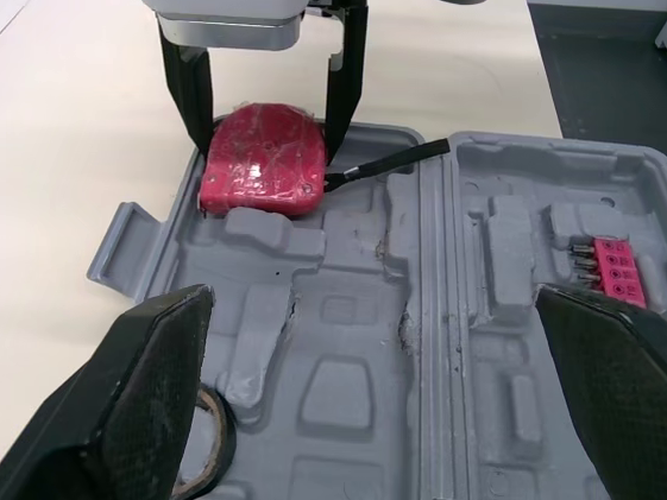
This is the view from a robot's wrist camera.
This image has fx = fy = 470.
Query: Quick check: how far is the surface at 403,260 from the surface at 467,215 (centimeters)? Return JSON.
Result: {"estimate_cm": 3.9}
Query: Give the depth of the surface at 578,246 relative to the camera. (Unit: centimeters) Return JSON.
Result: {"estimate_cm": 21.1}
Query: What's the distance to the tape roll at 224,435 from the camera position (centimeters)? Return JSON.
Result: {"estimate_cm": 16.4}
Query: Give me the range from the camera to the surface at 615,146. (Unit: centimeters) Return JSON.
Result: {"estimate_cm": 23.8}
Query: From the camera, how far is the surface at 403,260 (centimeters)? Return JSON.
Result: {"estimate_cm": 20.7}
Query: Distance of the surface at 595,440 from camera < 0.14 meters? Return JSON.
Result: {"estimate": true}
